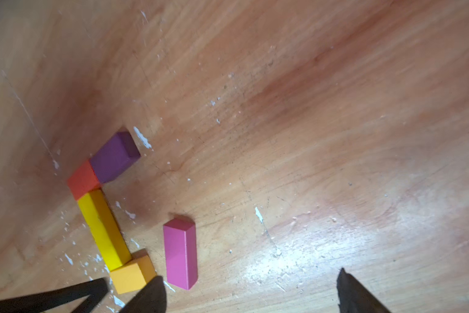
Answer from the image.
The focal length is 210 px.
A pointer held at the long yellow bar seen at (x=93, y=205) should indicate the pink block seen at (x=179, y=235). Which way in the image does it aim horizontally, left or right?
Right.
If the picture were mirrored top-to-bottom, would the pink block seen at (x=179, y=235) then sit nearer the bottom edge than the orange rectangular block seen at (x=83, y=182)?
No.
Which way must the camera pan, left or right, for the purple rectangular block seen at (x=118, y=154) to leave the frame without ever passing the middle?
Right.
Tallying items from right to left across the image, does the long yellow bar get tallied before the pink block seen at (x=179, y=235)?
No.
